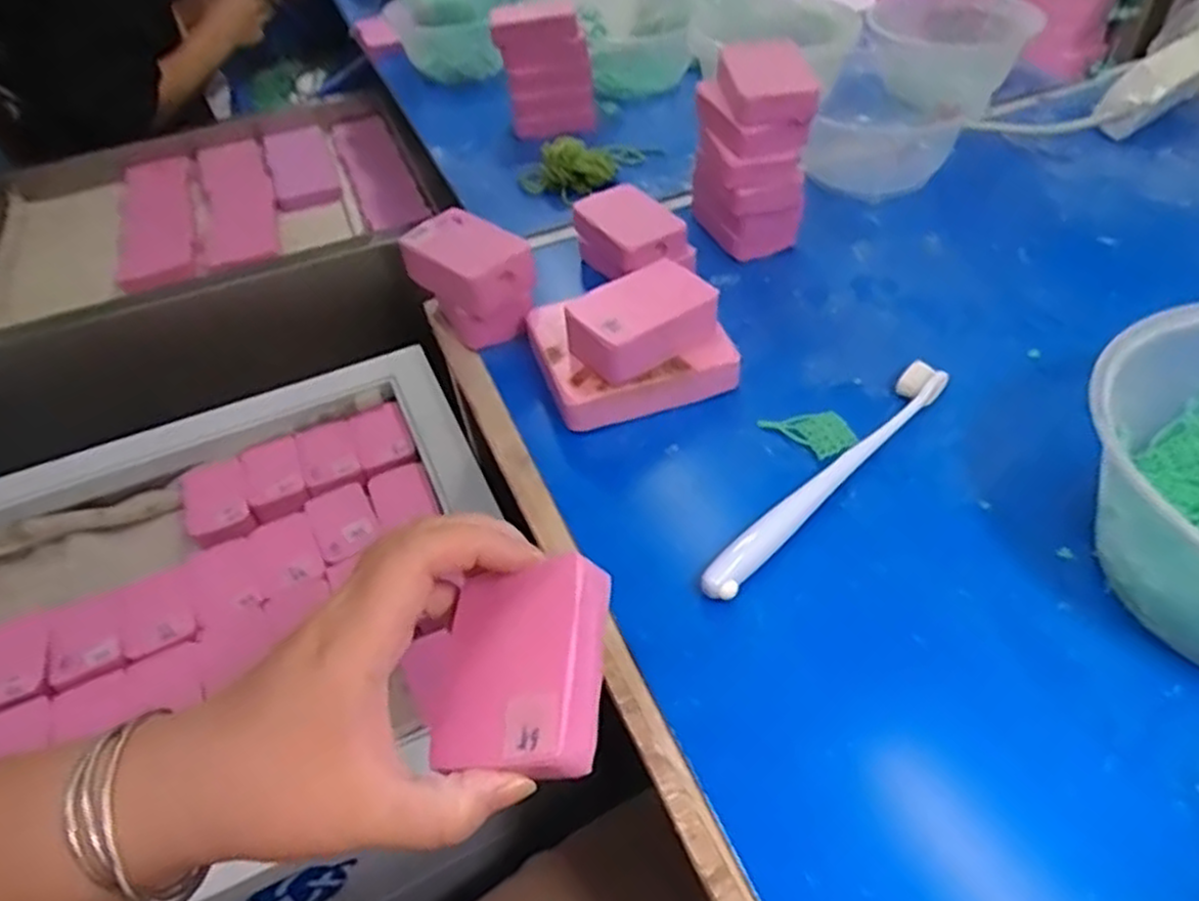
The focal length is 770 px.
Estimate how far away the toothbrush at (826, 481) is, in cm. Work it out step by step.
Edge pixels: (707, 597), (935, 369)
Physical size parallel to the image plane ≈ 15.1 cm
Apparent size = √((935 − 707)² + (597 − 369)²) = 322 px
Depth = focal length × physical size ÷ apparent size = 770 × 15.1 ÷ 322 = 36.1 cm
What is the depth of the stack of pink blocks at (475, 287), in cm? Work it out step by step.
Edge pixels: (428, 219), (518, 332)
Physical size parallel to the image plane ≈ 8.6 cm
Apparent size = √((518 − 428)² + (332 − 219)²) = 144 px
Depth = focal length × physical size ÷ apparent size = 770 × 8.6 ÷ 144 = 46.0 cm
